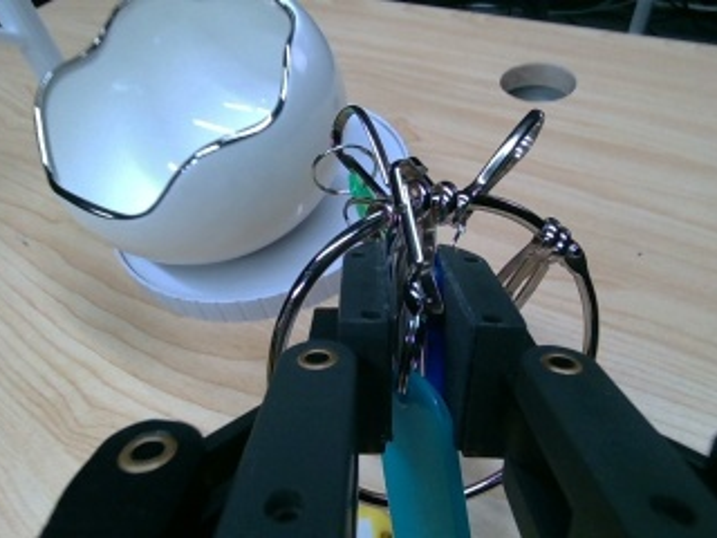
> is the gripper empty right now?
no, it's holding some keyrings.
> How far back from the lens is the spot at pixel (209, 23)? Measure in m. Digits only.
0.240
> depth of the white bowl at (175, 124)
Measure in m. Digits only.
0.260
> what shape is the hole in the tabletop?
round
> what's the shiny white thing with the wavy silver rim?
a rounded bowl-like container
